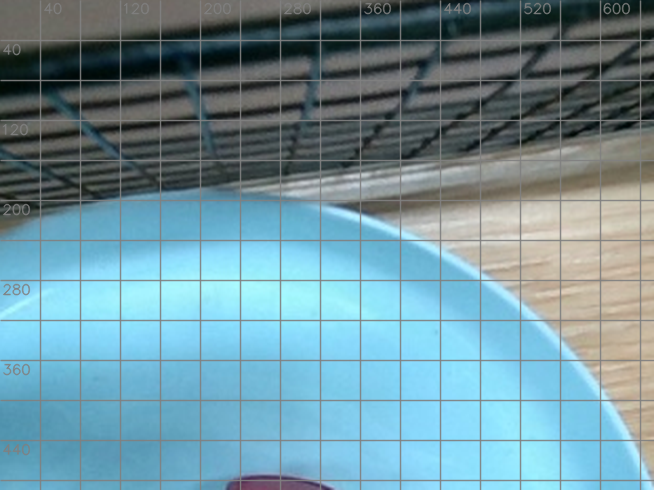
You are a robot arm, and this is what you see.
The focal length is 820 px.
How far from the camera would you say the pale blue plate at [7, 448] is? 0.160 metres
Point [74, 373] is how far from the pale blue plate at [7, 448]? 0.021 metres
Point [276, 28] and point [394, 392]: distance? 0.113 metres
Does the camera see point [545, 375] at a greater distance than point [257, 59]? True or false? true
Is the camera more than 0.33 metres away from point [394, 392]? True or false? false
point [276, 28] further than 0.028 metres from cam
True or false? true
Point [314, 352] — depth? 0.167 metres
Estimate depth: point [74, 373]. 0.162 metres
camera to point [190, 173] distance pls 0.157 metres
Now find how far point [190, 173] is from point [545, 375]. 0.082 metres
